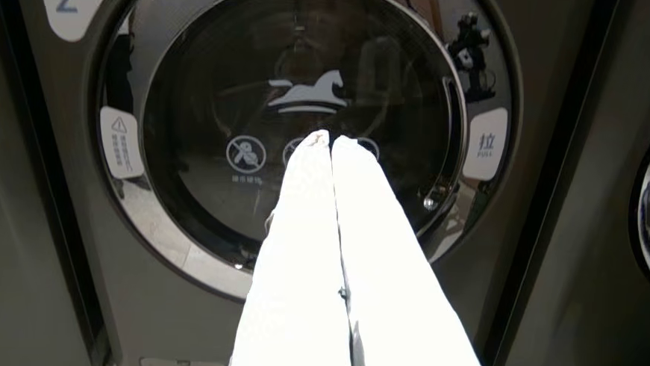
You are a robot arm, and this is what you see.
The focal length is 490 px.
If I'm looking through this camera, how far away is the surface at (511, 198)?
0.716 meters.
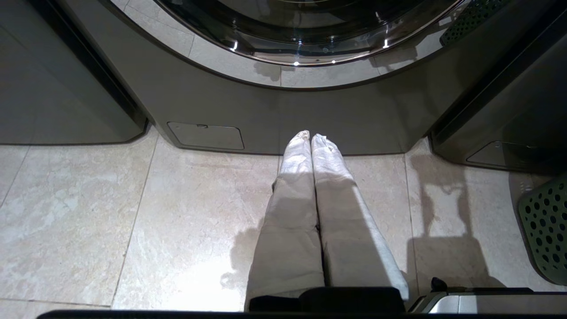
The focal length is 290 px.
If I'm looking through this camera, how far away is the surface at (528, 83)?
0.491 meters.
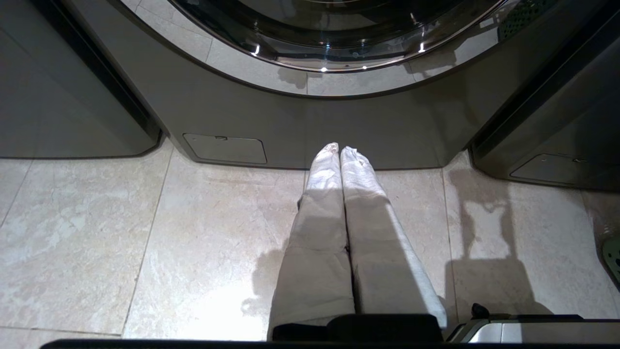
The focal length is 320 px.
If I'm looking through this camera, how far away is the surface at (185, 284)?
0.686 meters.
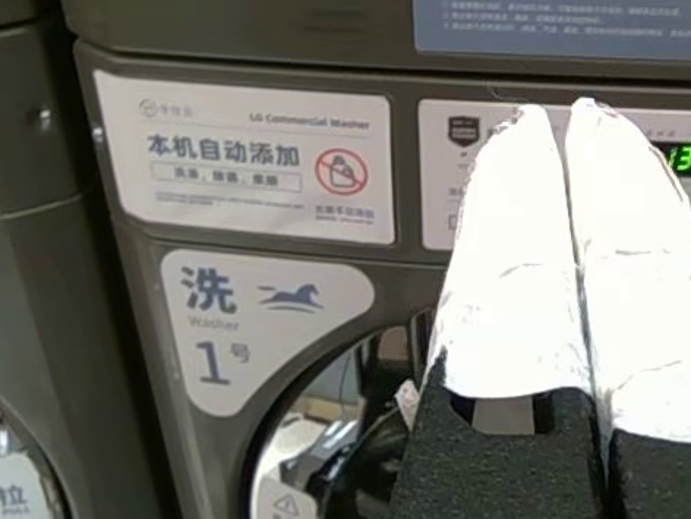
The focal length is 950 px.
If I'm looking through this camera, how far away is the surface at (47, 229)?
0.725 meters.
